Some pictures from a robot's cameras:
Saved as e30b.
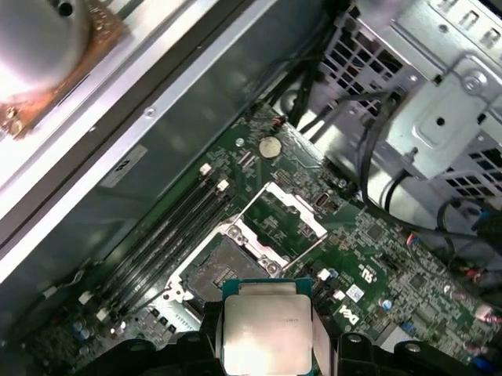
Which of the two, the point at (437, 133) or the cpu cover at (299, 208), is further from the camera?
The cpu cover at (299, 208).
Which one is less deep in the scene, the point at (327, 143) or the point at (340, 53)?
The point at (340, 53).
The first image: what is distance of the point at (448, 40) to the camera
21.3 cm.
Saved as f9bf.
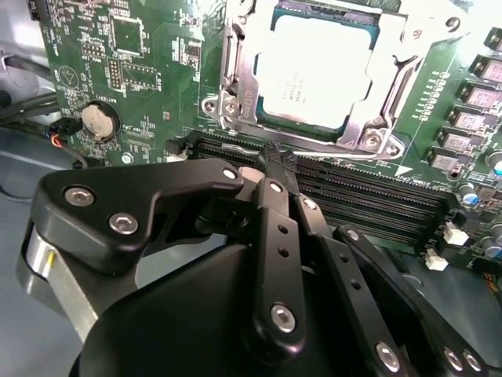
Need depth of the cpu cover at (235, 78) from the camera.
14.4 cm.
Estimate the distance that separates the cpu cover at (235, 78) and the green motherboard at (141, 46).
5.1 cm.
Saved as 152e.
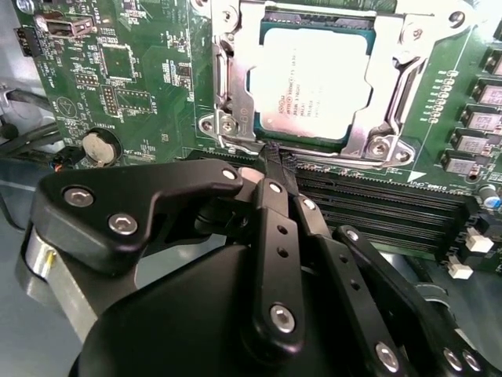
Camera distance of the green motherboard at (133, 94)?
15.8 cm.
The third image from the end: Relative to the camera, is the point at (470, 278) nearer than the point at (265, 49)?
No.
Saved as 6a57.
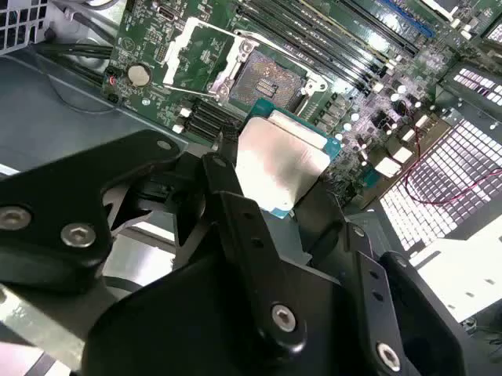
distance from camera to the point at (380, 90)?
28.8 cm.
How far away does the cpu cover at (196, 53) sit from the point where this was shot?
28.9 cm.
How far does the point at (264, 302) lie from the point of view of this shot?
6.1 cm.
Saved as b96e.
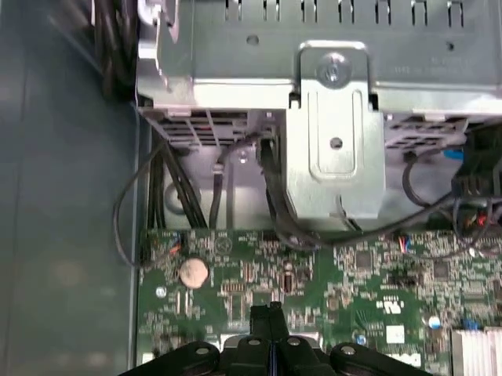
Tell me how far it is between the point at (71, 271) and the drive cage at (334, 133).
13.8 cm.
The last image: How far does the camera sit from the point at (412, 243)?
22.9 cm.
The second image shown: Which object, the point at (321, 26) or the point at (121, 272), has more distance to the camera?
The point at (321, 26).
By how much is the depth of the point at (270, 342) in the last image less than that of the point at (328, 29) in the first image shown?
15.7 cm.
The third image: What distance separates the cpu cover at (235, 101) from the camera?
13.9 cm.
